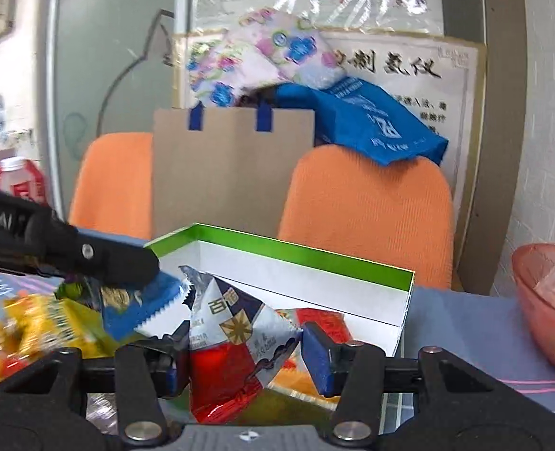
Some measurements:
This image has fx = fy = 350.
The spot at (433, 107) appears at a camera distance of 34.4 inches.
The puffy silver-and-red packet @ (231, 342) appears at a camera distance of 4.5 inches.
The spot at (245, 222) appears at a camera distance of 33.6 inches.
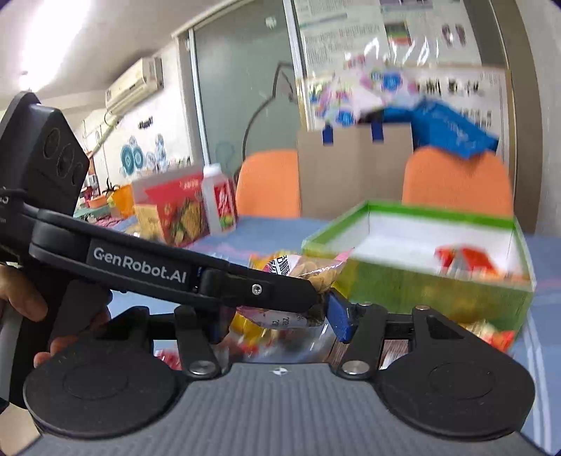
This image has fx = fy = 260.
The spot at (110, 156) appears at a camera distance of 90.4 inches.
The bottle @ (219, 200) appears at a camera distance of 21.9 inches.
The spot at (465, 149) appears at a camera distance of 21.8 inches.
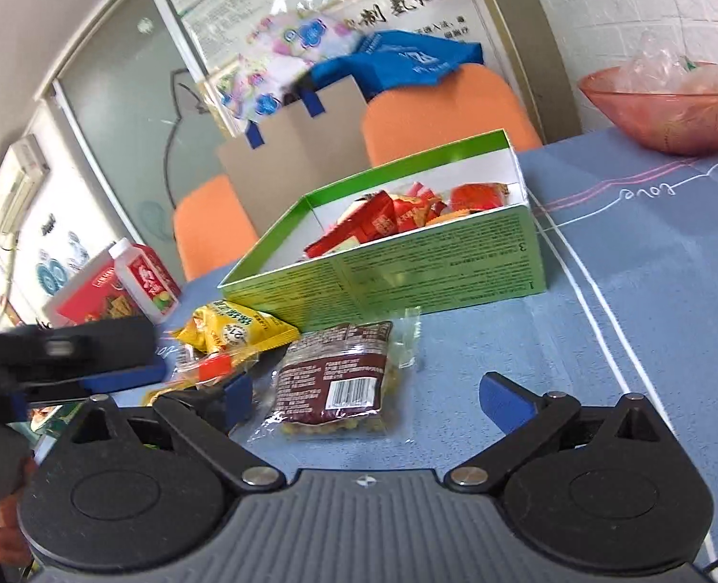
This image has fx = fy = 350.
The brown snack packet @ (338, 382) appears at a camera distance of 7.9 inches.
The spot at (306, 464) appears at a camera distance of 7.5 inches.
The yellow bag @ (237, 332) appears at a camera distance of 10.9 inches.
